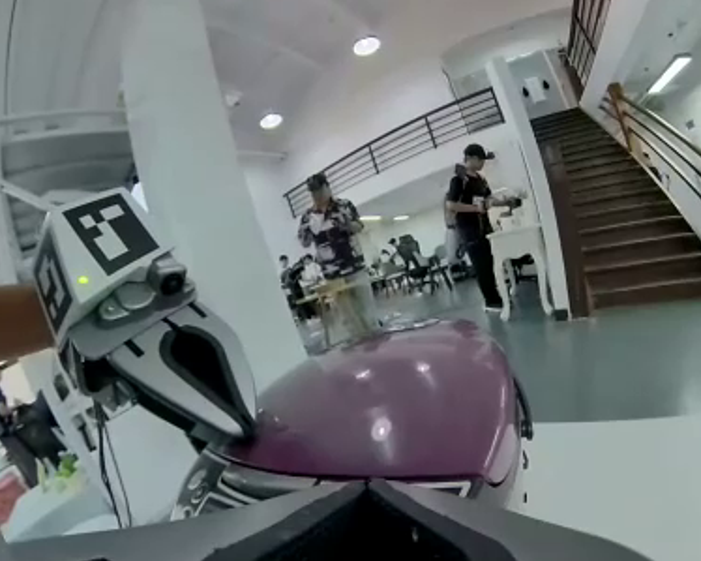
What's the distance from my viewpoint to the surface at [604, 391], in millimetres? 968 mm
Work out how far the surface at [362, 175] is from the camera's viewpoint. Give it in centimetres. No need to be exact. 706 cm
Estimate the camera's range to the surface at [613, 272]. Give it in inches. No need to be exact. 72 in
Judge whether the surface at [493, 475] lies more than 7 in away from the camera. no
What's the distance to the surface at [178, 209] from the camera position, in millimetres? 731 mm
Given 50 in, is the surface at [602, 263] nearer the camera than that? no
